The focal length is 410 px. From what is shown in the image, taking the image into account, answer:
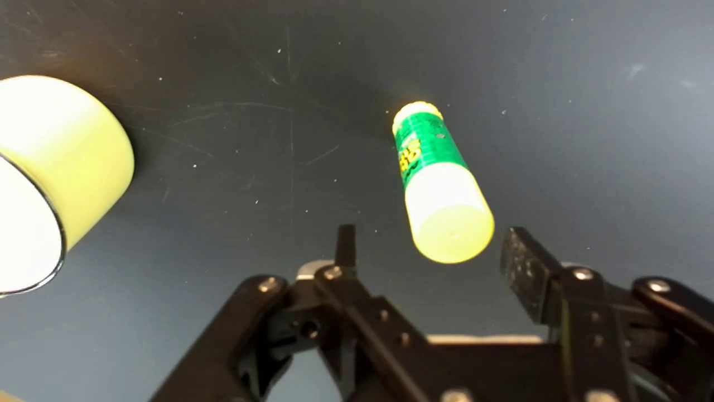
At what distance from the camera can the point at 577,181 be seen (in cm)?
26.8

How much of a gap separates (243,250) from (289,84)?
0.430 feet

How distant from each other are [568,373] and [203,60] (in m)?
0.229

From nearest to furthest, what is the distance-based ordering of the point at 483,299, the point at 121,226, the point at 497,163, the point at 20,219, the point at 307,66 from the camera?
the point at 20,219, the point at 307,66, the point at 497,163, the point at 121,226, the point at 483,299

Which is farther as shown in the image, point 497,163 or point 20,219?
point 497,163

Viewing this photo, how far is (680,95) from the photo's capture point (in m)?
0.238

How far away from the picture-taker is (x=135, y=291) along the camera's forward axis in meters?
0.326

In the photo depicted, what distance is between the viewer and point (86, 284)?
0.322m

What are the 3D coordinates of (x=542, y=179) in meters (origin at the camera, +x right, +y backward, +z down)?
(0.120, -0.267, -0.015)

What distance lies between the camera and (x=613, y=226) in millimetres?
286

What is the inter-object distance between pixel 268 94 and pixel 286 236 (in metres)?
0.104

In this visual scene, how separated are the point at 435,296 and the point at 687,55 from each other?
0.219m

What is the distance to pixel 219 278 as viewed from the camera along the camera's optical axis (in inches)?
12.48

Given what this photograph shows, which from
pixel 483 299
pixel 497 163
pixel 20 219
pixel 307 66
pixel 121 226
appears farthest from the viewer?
pixel 483 299

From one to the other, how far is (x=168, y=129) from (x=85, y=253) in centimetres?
13.2

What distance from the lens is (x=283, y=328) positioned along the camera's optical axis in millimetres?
112

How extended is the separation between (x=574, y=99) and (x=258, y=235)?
0.223 metres

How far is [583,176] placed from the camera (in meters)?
0.266

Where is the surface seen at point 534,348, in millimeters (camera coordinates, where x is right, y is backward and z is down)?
(41, -95, 33)

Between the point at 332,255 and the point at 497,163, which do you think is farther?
the point at 332,255

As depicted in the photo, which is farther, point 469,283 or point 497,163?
point 469,283

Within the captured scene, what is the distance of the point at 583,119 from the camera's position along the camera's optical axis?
0.808 ft

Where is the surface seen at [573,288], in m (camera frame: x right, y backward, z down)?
(0.060, -0.115, 0.024)
